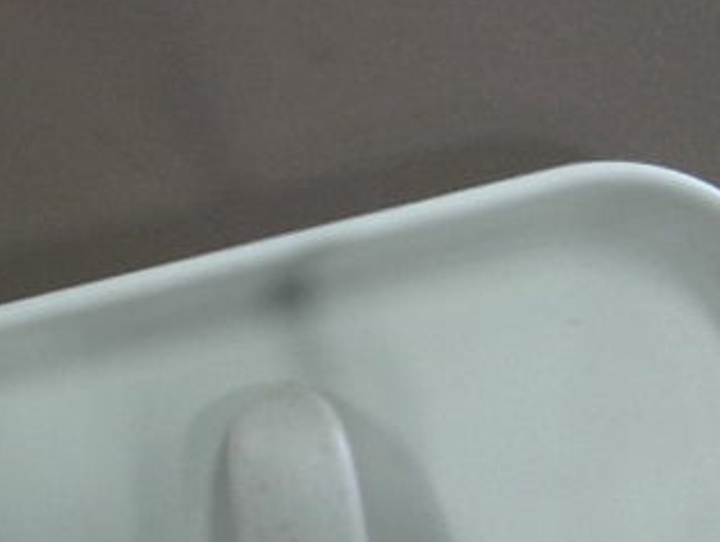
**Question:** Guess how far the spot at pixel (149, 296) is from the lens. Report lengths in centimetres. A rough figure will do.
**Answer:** 16 cm

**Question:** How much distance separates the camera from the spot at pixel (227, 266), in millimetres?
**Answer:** 159 mm

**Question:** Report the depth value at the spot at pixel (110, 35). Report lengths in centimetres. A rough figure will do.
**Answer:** 16 cm

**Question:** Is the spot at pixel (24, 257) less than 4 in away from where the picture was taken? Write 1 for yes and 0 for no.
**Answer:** 0

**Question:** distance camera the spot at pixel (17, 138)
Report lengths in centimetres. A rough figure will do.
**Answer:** 16 cm

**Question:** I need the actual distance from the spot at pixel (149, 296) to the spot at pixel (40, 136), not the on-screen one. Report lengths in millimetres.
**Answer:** 30 mm

